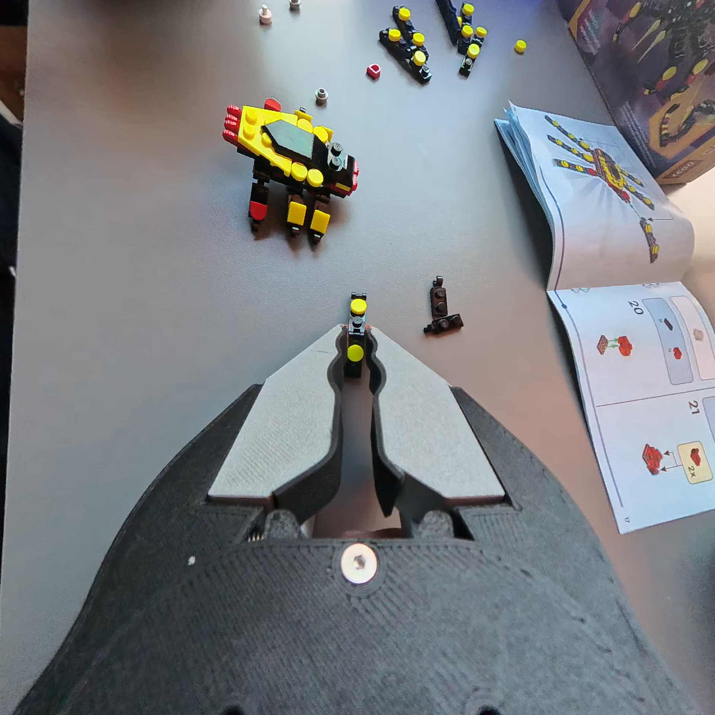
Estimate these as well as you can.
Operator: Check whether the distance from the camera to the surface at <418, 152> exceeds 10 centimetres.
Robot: Yep
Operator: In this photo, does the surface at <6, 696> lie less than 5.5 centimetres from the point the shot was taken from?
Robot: Nope
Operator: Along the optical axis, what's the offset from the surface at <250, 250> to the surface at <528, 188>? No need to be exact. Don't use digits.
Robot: Four centimetres
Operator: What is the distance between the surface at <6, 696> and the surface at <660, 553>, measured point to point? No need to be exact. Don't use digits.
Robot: Twenty-eight centimetres
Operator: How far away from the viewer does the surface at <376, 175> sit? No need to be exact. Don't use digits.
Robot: Eighteen centimetres
